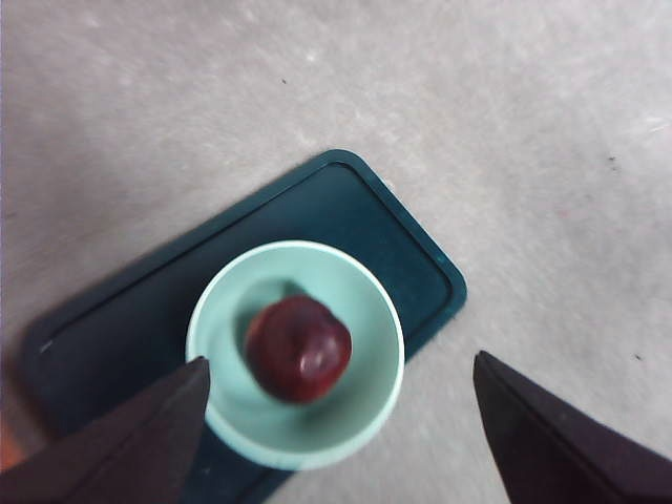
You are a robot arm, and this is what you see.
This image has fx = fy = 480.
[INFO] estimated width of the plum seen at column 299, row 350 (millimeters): 60
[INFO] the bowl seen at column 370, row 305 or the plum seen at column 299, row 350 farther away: bowl
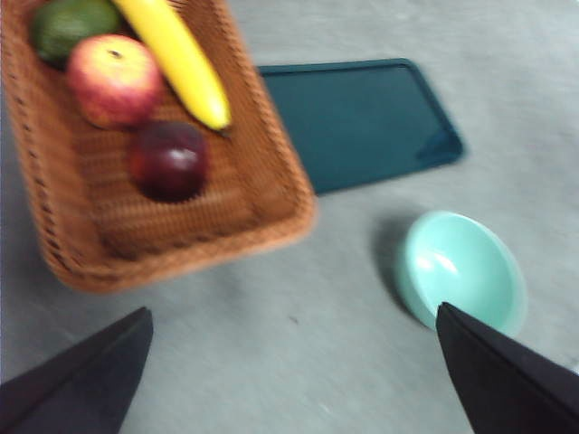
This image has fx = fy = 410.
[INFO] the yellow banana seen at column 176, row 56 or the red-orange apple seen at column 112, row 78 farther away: yellow banana
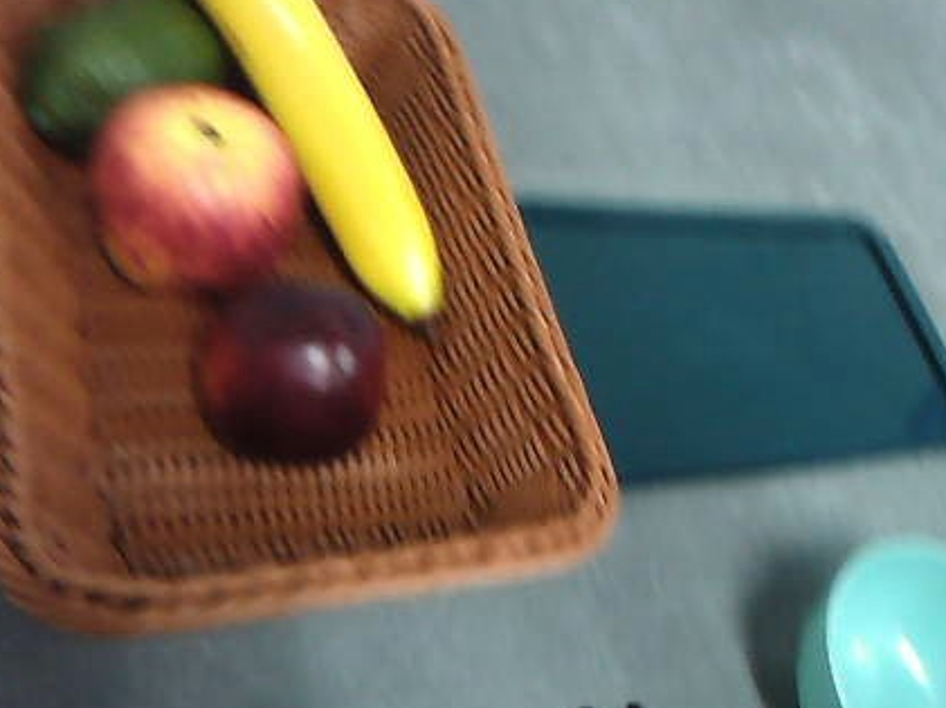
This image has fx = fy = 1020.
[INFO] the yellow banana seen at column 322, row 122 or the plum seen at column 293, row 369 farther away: yellow banana
